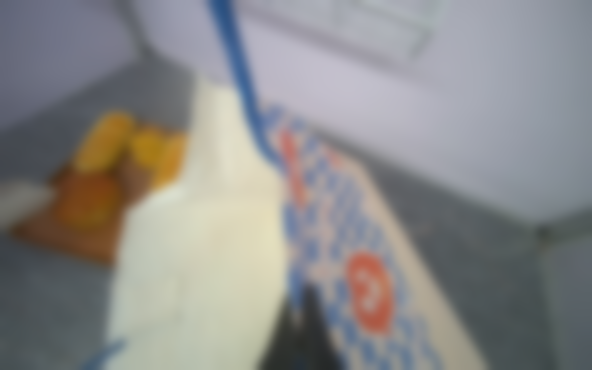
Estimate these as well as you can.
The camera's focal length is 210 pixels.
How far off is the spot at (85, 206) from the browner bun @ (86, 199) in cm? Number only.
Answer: 1.2
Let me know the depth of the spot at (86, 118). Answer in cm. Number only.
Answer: 48.5
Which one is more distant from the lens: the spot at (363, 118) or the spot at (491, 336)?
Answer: spot at (363, 118)
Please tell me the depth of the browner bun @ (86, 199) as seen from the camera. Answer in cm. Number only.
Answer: 33.8
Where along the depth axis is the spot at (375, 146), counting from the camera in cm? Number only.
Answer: 53.4
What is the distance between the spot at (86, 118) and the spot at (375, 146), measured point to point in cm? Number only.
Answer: 69.7
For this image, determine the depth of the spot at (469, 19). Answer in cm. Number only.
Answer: 31.0
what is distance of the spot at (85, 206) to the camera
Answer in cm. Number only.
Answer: 33.5
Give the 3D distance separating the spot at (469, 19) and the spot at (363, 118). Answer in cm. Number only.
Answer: 23.1
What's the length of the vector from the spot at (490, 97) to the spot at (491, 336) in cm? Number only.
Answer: 37.4
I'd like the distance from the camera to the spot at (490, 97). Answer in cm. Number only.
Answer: 36.2
